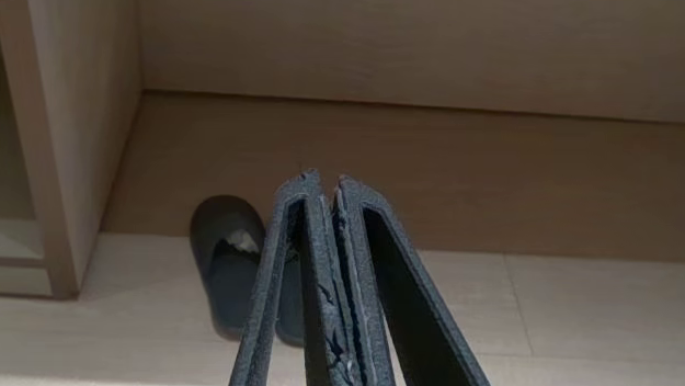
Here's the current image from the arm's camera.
* **pixel <15, 197> camera distance:** 94.9cm
* **nearer item, pixel <579, 370> vs pixel <207, 98>:** Pixel <579, 370>
* **direct distance pixel <484, 170>–pixel <68, 365>:** 73.6cm
* **range pixel <207, 98> to pixel <579, 370>:** 78.0cm
